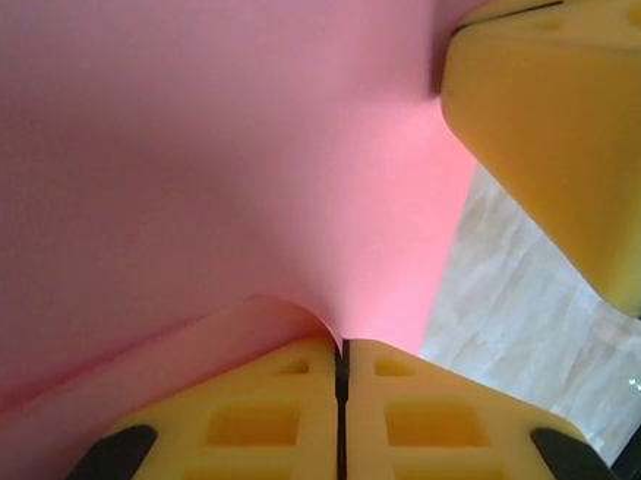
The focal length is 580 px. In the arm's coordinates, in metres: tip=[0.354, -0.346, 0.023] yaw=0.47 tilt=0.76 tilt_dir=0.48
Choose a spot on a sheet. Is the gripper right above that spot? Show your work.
Sheet: pixel (174, 65)
Going straight down, the gripper lands at: (324, 352)
Gap right in the image ~ -0.021 m
Gap up in the image ~ 0.054 m
Image right, in the arm's axes = (cos(yaw), sin(yaw)) = (cos(0.47), sin(0.47)) = (0.892, 0.453)
Image up, in the arm's axes = (-sin(yaw), cos(yaw)) = (-0.453, 0.892)
Move = gap right * image right + gap up * image up = -0.021 * (0.892, 0.453) + 0.054 * (-0.453, 0.892) = (-0.043, 0.039) m
Target = tip + move = (0.354, -0.346) + (-0.043, 0.039) = (0.311, -0.307) m
Length of the move = sqrt((-0.043)**2 + 0.039**2) = 0.058 m
Lined up (within 0.02 m)? 0.058 >= 0.02, so no
